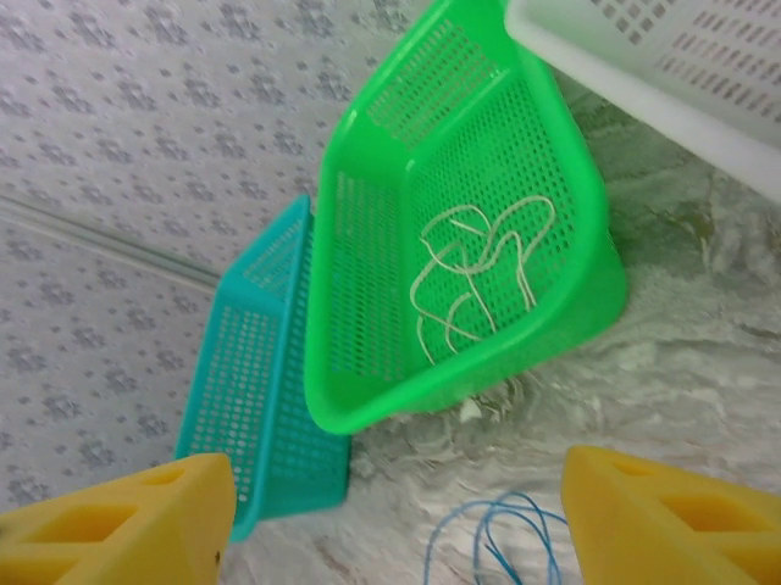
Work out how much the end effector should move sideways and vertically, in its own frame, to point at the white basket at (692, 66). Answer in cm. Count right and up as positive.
[19.6, 7.5]

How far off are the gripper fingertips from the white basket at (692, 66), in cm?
34.3

